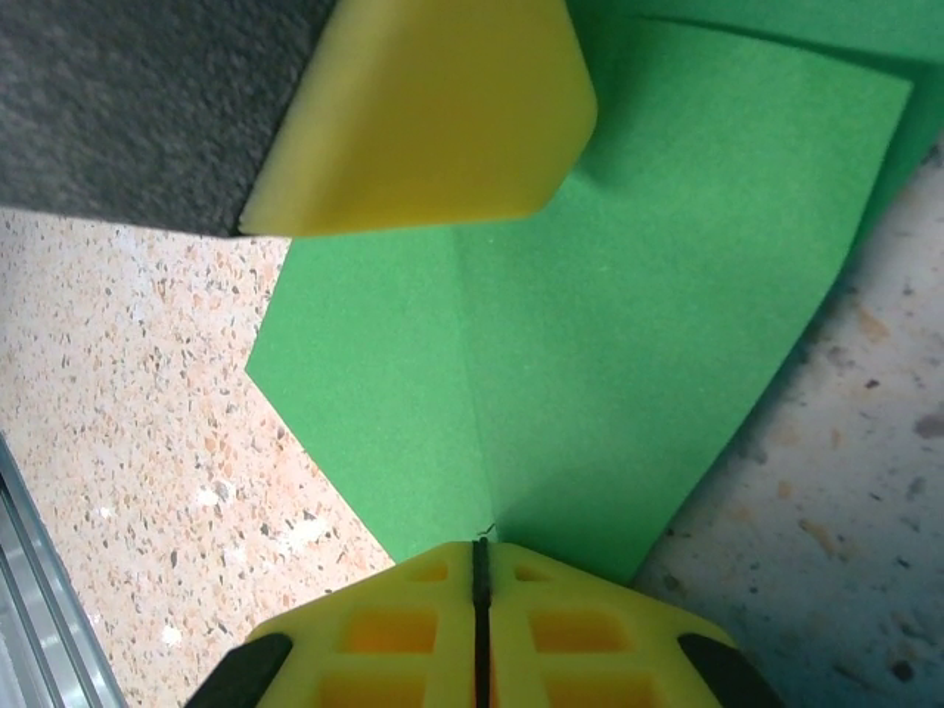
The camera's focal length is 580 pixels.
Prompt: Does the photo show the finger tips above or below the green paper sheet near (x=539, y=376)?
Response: Below

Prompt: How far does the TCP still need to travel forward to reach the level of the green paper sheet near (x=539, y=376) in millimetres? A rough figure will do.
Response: Roughly 10 millimetres

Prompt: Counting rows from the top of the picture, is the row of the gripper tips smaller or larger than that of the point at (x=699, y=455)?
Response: Larger

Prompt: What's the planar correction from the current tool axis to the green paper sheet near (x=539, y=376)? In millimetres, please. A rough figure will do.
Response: 8 millimetres right and 31 millimetres up

